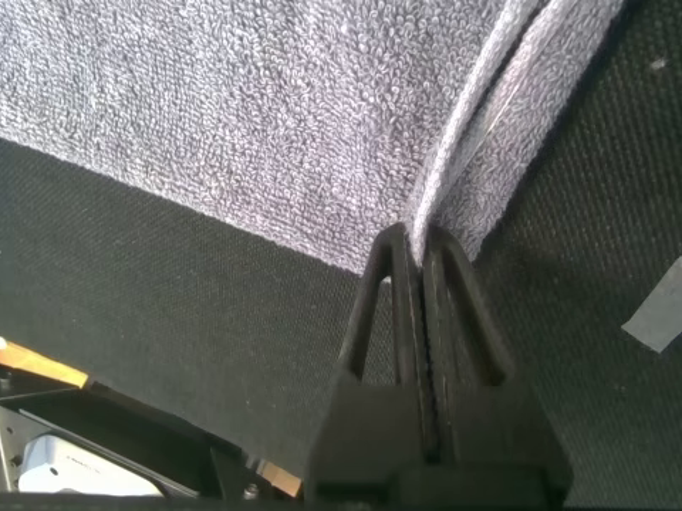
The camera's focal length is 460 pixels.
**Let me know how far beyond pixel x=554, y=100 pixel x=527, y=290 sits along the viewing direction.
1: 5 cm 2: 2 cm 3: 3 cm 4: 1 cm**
3

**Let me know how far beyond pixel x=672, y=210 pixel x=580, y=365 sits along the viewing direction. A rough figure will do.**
3 cm

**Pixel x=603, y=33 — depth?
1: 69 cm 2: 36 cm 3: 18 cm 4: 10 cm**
4

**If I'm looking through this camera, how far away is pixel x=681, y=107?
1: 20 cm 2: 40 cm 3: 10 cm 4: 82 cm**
3

